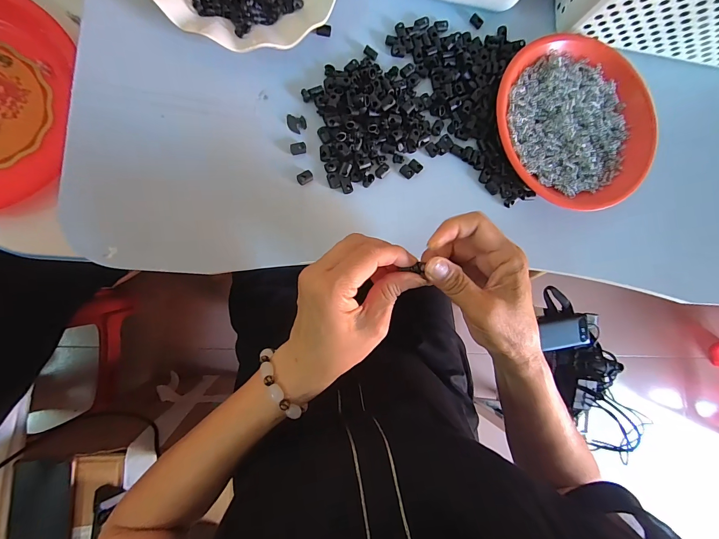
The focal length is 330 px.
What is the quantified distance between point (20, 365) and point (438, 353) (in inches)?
23.95

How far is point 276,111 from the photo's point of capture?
327 millimetres

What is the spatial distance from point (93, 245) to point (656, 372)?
5.570 feet

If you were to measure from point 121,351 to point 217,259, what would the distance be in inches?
26.95

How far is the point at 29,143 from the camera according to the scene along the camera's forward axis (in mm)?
339

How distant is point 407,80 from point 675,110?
1.623 feet

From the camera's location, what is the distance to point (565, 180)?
1.216 feet

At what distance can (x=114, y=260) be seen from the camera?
28.6 centimetres

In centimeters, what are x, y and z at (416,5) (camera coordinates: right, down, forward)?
(6.2, -28.7, 36.2)

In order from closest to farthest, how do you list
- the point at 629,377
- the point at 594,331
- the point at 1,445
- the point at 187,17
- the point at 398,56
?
the point at 187,17, the point at 398,56, the point at 1,445, the point at 594,331, the point at 629,377

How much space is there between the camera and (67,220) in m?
0.271

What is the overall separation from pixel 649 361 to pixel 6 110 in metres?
1.771

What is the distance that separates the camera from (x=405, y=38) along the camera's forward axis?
1.170ft

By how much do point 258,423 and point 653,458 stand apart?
184.9cm

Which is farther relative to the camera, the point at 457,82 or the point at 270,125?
the point at 457,82

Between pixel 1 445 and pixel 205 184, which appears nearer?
pixel 205 184

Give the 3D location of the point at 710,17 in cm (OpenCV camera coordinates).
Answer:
(36.3, -26.1, 34.5)

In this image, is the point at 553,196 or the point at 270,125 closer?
the point at 270,125

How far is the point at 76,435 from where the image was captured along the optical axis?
0.538m

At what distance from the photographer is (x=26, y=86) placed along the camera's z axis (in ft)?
1.111

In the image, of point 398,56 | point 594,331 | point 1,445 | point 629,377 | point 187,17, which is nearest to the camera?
point 187,17

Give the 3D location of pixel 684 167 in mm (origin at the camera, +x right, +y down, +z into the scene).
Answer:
(511, -160, 524)

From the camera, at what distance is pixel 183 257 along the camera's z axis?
0.995 feet
